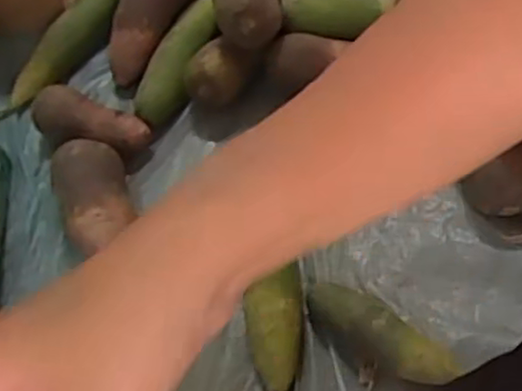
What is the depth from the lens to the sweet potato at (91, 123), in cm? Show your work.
Opposite edges: (35, 98), (146, 148)
Physical size across the line of sight ≈ 14.1 cm
Apparent size = √((146 − 35)² + (148 − 98)²) = 122 px
Focal length ≈ 690 px
Distance from the camera = focal length × physical size / apparent size = 690 × 14.1 / 122 = 79.7 cm
